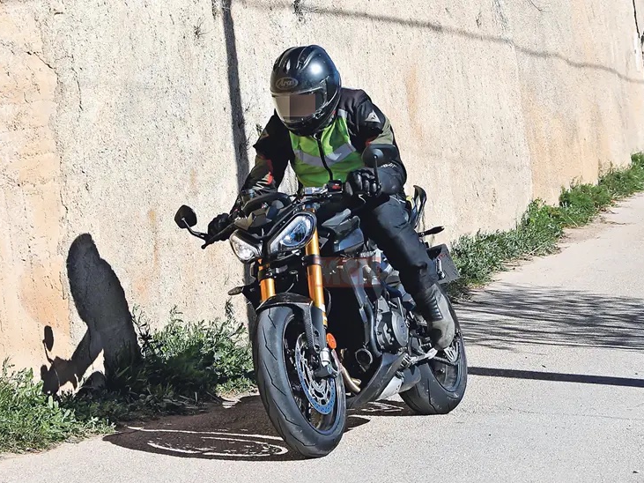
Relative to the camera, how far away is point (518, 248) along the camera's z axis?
21797 millimetres

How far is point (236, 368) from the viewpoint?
43.0 feet

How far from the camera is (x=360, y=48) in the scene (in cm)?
1809

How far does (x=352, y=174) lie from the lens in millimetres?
9969

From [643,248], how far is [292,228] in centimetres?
1283

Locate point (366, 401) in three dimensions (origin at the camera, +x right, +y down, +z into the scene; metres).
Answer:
(0.20, 0.74, 10.52)

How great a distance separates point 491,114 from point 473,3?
3.64ft

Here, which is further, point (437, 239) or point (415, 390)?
point (437, 239)

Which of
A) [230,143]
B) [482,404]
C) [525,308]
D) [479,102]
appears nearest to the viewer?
[482,404]

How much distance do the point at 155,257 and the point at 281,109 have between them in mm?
2541

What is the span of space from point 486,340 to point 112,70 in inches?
163

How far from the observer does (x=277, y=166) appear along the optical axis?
11.5 metres

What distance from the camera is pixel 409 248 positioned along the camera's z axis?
35.8 ft

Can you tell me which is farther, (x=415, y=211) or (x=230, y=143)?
(x=230, y=143)

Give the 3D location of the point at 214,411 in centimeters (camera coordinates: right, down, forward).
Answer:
(-57, 90, 1207)

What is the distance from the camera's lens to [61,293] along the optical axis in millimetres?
11625

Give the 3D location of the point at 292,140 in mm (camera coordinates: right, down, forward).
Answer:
(-144, -500, 11227)

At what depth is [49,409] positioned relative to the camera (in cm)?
1095

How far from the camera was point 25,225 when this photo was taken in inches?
445

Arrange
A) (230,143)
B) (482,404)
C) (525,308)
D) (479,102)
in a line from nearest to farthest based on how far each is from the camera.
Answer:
1. (482,404)
2. (230,143)
3. (525,308)
4. (479,102)

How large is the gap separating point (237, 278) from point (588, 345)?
7.91ft

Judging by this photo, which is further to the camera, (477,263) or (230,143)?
(477,263)

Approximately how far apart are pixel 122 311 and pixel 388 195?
241 cm
